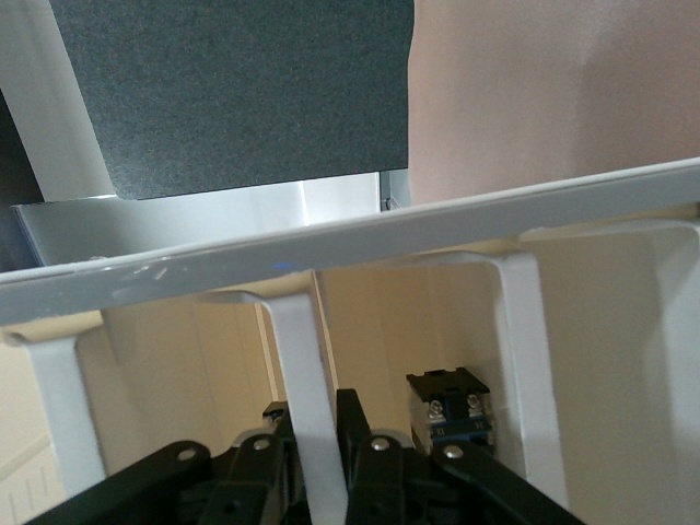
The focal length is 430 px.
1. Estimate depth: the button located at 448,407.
Looks like 17.9 centimetres.
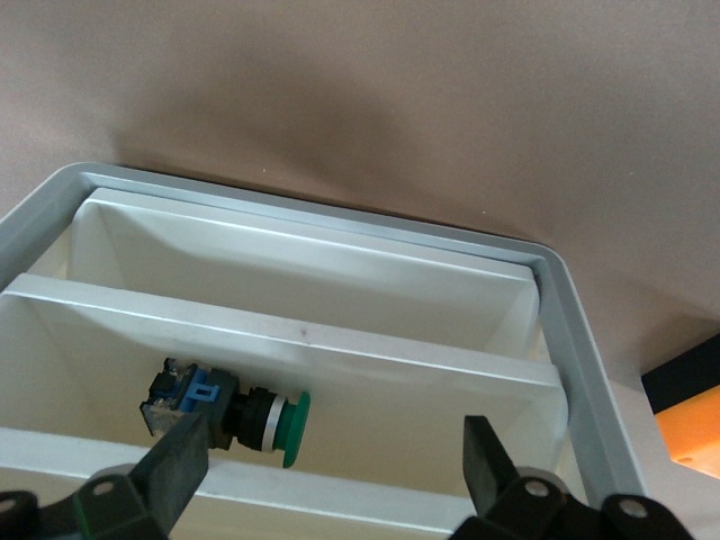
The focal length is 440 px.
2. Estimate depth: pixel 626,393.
Looks like 34.5 centimetres.
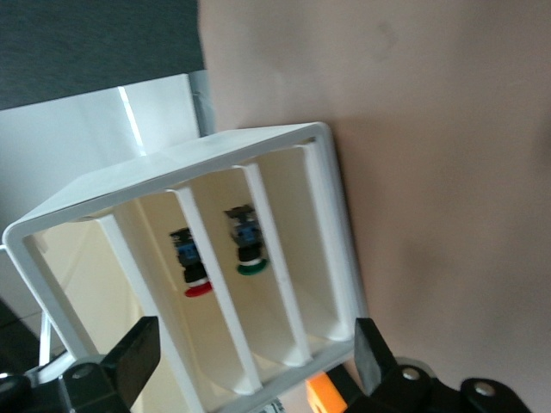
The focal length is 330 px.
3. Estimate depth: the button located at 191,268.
Looks like 37.9 centimetres.
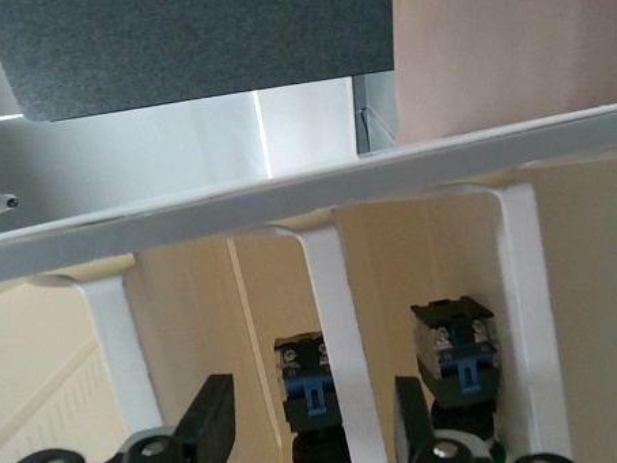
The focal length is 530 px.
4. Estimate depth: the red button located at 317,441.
Looks like 24.0 centimetres.
